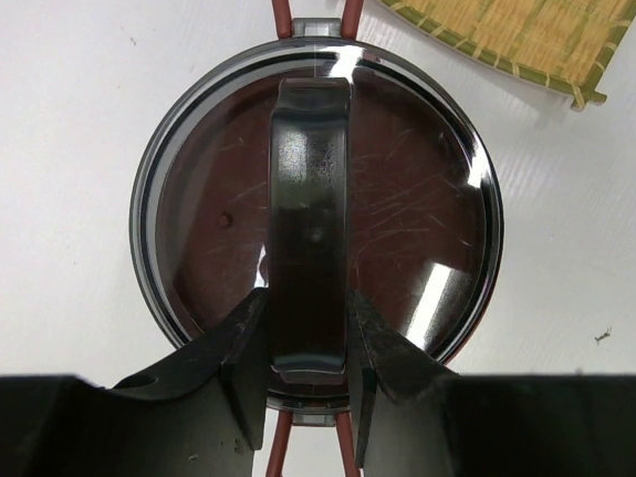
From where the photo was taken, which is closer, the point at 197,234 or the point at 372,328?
the point at 372,328

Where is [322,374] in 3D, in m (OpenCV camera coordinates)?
(0.001, 0.043, 0.137)

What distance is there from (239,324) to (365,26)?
0.289 metres

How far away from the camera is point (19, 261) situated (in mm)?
357

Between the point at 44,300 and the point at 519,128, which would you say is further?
the point at 44,300

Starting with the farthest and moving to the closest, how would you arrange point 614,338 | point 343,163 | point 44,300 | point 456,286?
point 44,300 > point 614,338 > point 456,286 > point 343,163

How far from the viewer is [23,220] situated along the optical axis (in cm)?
35.4

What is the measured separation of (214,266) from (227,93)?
0.225 feet

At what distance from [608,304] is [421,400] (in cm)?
36.6

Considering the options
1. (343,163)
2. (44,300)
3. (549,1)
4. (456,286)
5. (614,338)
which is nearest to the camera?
(343,163)

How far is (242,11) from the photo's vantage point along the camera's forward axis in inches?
12.95

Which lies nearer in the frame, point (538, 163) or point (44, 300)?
point (538, 163)

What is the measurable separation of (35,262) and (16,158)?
0.278ft

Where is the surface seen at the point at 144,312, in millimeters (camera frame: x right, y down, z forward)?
(-142, 61, 355)

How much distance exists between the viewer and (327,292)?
0.424 ft

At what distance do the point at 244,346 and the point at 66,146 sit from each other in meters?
0.328

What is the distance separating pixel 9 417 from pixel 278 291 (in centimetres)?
9.8

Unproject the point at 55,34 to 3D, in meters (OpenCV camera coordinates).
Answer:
(-0.203, -0.157, 0.339)

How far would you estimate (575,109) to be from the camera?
0.967ft

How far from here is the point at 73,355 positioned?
0.362m

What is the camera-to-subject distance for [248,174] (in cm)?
17.6

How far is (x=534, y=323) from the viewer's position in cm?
33.8

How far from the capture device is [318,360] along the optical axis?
5.22 inches
